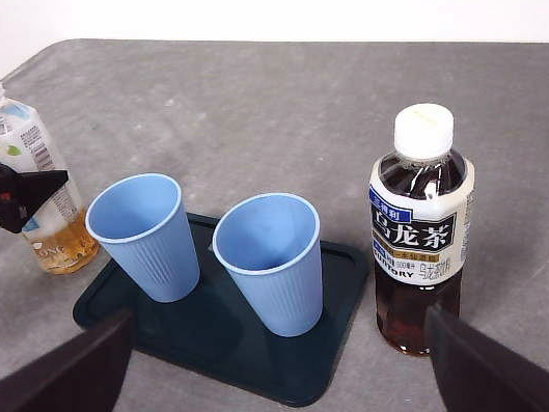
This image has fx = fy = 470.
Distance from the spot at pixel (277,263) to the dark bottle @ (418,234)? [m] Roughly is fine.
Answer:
The Euclidean distance from the dark bottle @ (418,234) to the spot at pixel (277,263) measures 0.17 m.
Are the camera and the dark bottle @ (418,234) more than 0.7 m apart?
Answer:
No
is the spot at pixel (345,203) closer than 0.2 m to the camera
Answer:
No
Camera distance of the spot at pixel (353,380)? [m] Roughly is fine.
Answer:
Judging by eye, the spot at pixel (353,380) is 0.37 m from the camera.
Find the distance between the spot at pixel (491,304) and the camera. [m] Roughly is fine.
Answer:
The spot at pixel (491,304) has a depth from the camera of 0.39 m.
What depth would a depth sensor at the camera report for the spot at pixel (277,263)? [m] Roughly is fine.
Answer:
The distance from the camera to the spot at pixel (277,263) is 0.42 m.
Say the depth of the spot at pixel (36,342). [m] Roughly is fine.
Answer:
The spot at pixel (36,342) lies at roughly 0.45 m from the camera.
